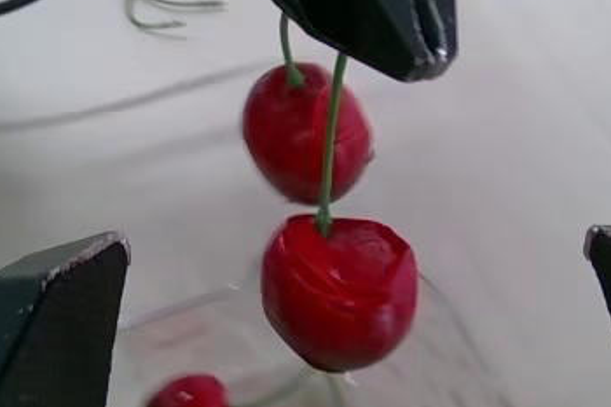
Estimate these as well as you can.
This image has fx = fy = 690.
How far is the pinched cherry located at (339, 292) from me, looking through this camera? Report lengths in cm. 10.8 cm.
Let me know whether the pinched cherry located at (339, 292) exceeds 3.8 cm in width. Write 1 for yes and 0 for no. 0
